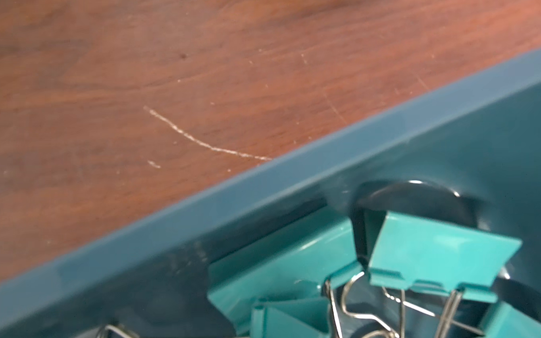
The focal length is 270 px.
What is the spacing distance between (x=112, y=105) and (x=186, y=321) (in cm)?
7.9

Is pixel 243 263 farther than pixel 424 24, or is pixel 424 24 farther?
pixel 424 24

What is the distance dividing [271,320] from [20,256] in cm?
9.2

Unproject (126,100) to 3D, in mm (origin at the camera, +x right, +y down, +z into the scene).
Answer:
(-53, -23, 103)

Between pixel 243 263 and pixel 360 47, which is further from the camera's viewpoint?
pixel 360 47

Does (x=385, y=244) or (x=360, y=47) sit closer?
(x=385, y=244)

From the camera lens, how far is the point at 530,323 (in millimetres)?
95

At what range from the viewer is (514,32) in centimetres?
11.9

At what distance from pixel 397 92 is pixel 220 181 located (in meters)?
0.081

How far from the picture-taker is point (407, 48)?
11.4cm

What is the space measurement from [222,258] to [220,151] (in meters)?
0.038

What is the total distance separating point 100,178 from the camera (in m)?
0.100

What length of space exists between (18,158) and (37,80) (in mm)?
27

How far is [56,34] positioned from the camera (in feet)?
0.338

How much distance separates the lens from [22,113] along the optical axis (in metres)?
0.100

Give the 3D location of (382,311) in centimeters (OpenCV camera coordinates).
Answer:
(4.4, 5.2, 9.9)

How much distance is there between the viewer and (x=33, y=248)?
9.7 cm

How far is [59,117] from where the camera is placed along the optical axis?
0.332ft

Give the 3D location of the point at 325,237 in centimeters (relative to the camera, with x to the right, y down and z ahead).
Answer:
(1.8, 2.2, 8.7)

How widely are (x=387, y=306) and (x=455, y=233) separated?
36mm

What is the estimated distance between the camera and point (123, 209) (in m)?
0.100
